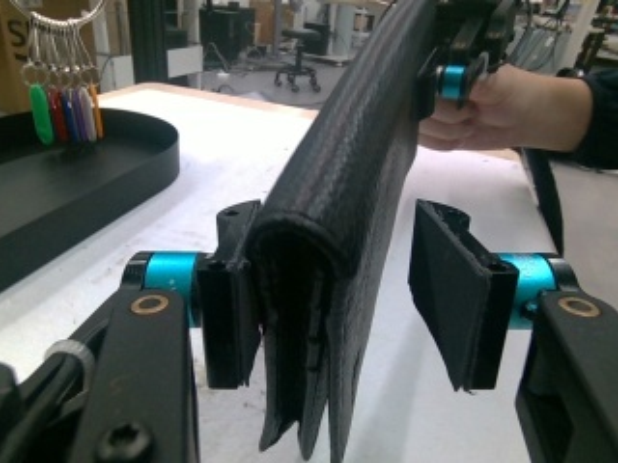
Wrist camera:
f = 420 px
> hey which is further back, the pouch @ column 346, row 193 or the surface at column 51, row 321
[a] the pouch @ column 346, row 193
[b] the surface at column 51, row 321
b
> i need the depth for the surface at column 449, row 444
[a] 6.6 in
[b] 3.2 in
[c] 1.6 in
a
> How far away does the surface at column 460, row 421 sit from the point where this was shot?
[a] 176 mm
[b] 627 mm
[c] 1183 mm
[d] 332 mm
a
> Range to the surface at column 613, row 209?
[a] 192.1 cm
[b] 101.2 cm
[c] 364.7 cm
a
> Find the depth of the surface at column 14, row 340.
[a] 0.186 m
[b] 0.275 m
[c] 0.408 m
a
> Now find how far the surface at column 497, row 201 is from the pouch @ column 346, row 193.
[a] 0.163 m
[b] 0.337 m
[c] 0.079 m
b
